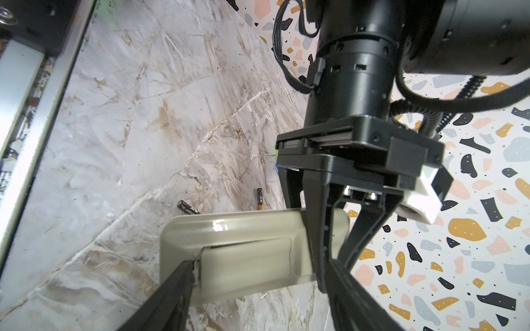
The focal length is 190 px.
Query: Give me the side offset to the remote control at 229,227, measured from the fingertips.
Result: left: 0.7in
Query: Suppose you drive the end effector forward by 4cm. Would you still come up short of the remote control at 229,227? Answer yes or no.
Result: no
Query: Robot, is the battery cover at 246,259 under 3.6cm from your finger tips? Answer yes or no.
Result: yes
